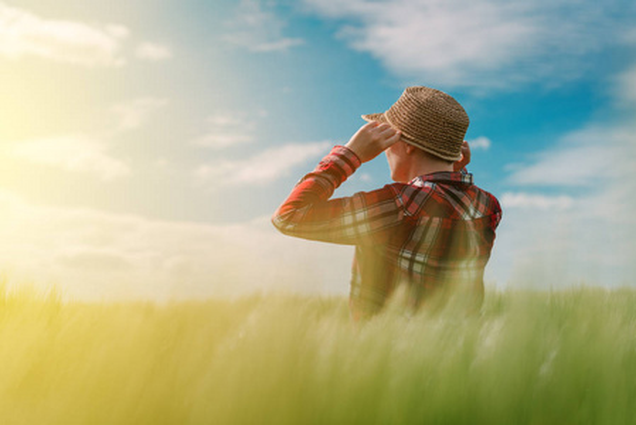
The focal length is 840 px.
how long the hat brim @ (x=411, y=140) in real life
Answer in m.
0.29

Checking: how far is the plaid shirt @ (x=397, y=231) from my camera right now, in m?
2.02

